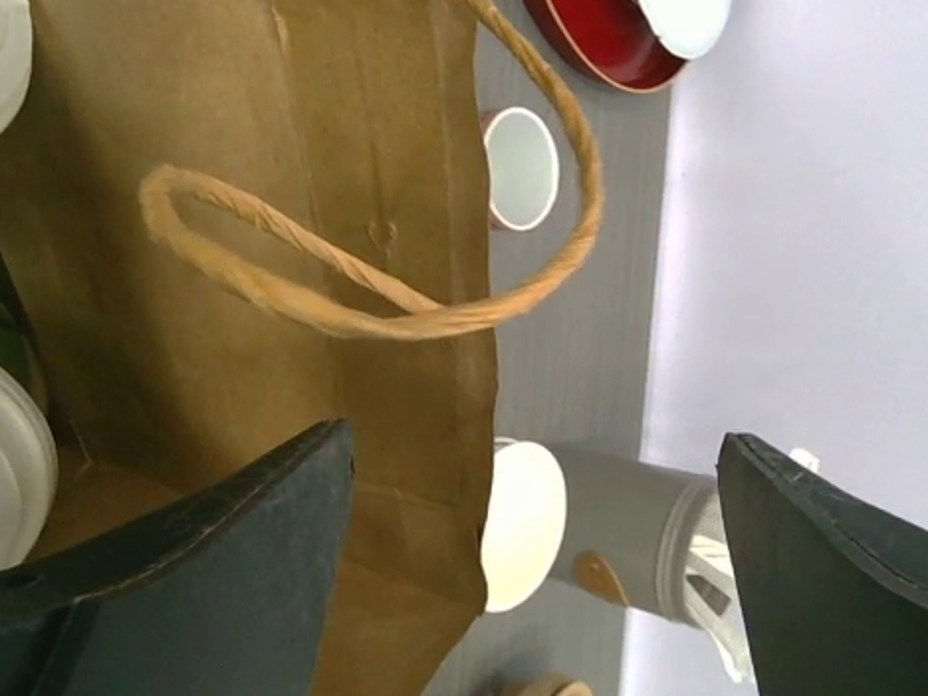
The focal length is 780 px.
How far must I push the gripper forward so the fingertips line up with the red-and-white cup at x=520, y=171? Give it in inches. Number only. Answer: 11.9
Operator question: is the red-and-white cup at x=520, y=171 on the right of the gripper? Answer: No
